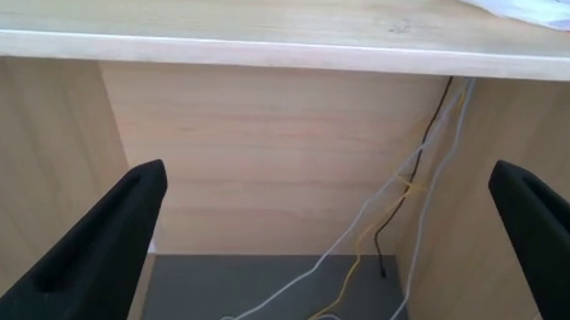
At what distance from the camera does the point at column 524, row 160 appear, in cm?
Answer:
I'd estimate 66.0 centimeters.
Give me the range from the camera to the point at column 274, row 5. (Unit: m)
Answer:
Roughly 0.330 meters.
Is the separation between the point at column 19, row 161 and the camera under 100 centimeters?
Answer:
yep
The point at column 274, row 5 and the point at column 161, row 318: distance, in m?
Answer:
About 0.973 meters apart.
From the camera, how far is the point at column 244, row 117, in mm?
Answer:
Looks like 908 millimeters.
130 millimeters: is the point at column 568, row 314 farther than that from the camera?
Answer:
nope
